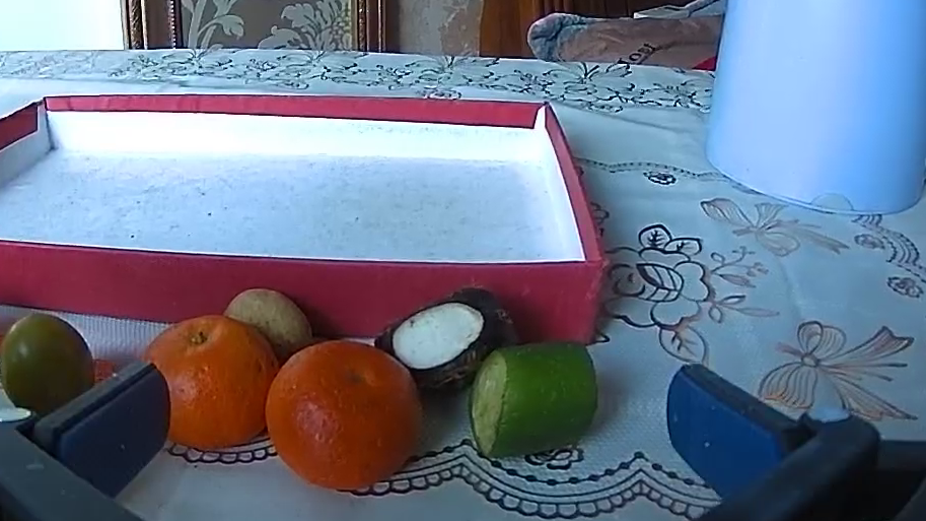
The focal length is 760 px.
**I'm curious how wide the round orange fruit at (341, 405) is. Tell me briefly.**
42 mm

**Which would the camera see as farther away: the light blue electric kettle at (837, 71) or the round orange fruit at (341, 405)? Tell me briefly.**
The more distant is the light blue electric kettle.

